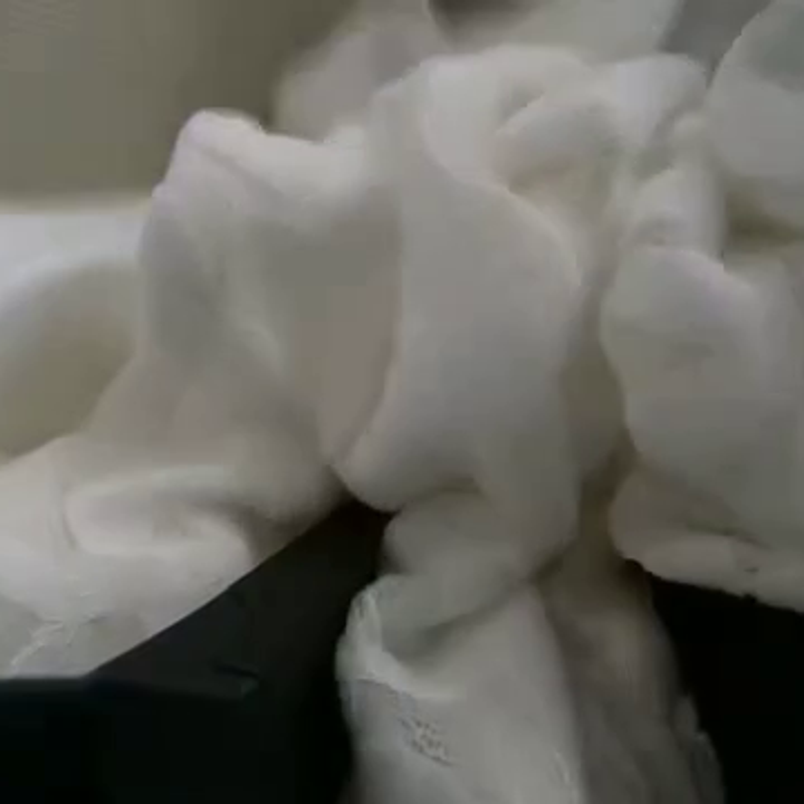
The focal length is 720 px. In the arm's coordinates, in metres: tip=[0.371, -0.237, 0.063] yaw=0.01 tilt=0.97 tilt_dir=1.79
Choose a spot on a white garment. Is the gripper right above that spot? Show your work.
White garment: at (472, 568)
Spot straight below the gripper: (512, 526)
Gap right in the image ≈ 0.000 m
Gap up in the image ≈ -0.014 m
Image right, in the arm's axes = (cos(yaw), sin(yaw)) = (cos(0.01), sin(0.01)) = (1.000, 0.010)
Image up, in the arm's axes = (-sin(yaw), cos(yaw)) = (-0.010, 1.000)
Move = gap right · image right + gap up · image up = 0.000 · (1.000, 0.010) + (-0.014) · (-0.010, 1.000) = (0.000, -0.014) m
New position = tip + move = (0.371, -0.237) + (0.000, -0.014) = (0.371, -0.251) m
Length of the move = √(0.000² + (-0.014)²) = 0.014 m
Lined up (within 0.02 m)? 0.014 < 0.02, so yes
